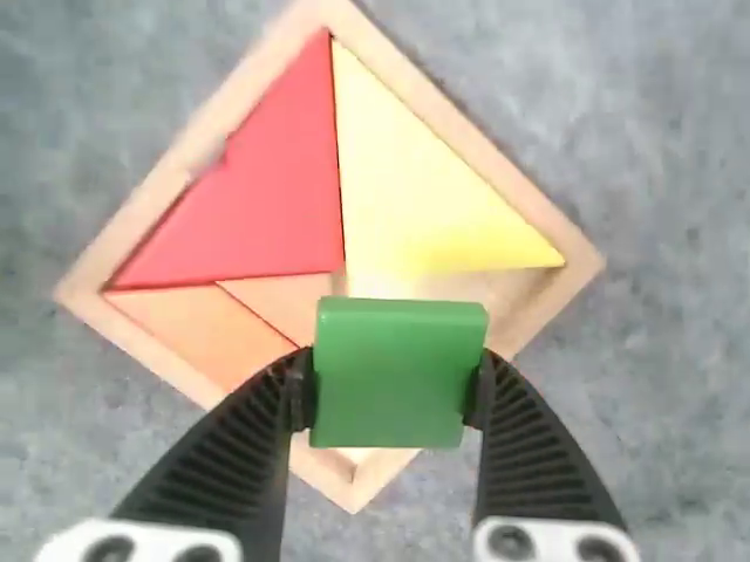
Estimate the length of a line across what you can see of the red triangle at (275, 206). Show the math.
Actual size ≈ 4.6 cm
Endpoints: (219, 159), (341, 261)
Size in pixels = √((341 − 219)² + (261 − 159)²) = 159 px
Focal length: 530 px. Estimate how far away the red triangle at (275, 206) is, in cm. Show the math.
Distance = focal length × actual size / size in pixels = 530 × 4.6 / 159 = 15.3 cm
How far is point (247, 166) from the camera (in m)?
0.155
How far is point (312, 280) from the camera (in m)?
0.166
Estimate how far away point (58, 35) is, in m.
0.153
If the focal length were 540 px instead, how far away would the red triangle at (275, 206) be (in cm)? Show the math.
Distance = focal length × actual size / size in pixels = 540 × 4.6 / 159 = 15.6 cm
